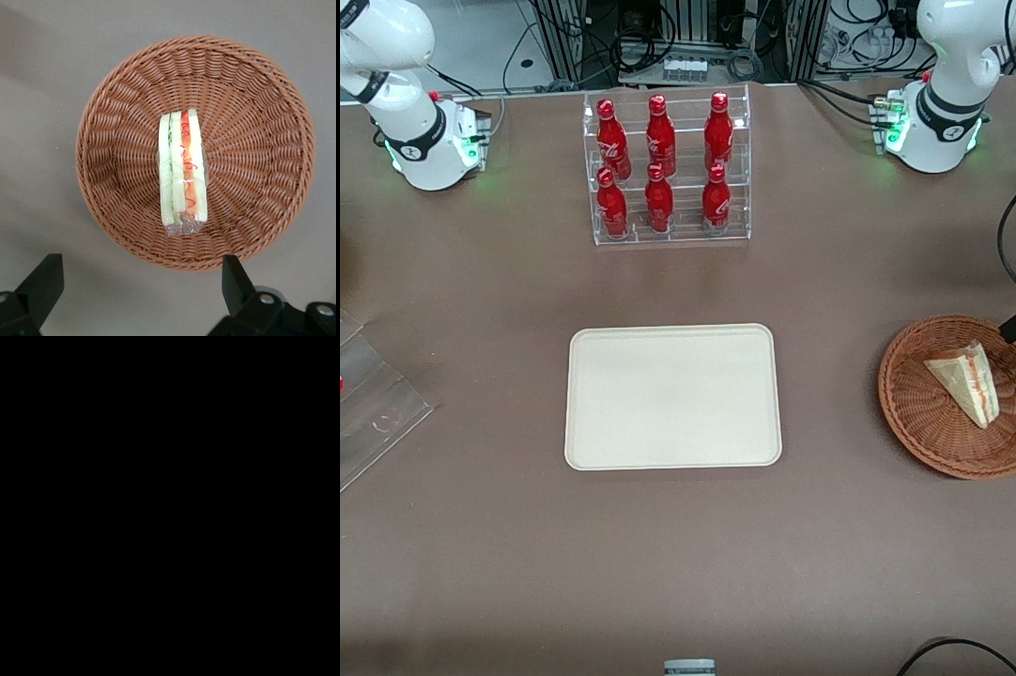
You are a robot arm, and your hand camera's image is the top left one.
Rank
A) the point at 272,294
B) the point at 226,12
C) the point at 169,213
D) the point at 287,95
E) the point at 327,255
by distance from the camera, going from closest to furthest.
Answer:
the point at 272,294, the point at 169,213, the point at 287,95, the point at 226,12, the point at 327,255

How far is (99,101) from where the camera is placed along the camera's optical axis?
325 mm

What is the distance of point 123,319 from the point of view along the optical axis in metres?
0.44

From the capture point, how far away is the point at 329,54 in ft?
1.18

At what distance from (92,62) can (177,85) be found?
0.397 ft

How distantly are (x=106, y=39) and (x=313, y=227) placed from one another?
1.306 feet

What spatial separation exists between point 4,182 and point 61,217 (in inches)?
4.00

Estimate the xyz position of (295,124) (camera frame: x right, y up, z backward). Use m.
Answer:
(0.152, 0.052, -0.324)

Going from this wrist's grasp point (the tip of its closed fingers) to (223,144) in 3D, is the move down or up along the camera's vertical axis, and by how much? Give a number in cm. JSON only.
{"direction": "up", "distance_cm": 8.6}

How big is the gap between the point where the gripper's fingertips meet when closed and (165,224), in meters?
0.11

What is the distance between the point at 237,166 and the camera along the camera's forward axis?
37.2 centimetres

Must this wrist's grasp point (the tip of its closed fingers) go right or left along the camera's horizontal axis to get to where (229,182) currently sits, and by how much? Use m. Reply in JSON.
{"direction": "right", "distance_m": 0.099}

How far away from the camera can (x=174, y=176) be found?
0.29 m

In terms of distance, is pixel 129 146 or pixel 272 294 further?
pixel 129 146

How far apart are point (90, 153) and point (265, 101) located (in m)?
0.23

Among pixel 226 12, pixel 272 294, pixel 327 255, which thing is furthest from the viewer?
pixel 327 255

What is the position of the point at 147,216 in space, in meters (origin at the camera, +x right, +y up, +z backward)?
(-0.030, -0.070, -0.397)

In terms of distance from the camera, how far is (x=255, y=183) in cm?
37.6

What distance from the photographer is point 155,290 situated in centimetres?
43.0

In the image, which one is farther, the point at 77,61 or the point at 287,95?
the point at 77,61

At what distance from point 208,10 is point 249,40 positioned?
67 millimetres

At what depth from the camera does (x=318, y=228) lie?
0.40 meters

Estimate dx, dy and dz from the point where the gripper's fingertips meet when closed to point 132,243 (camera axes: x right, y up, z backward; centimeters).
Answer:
(-3.3, -4.6, -19.8)

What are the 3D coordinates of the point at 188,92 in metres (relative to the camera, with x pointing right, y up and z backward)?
(0.026, 0.101, -0.362)

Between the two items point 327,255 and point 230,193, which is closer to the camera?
point 230,193

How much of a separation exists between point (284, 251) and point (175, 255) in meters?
0.17

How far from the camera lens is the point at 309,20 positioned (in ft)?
1.16
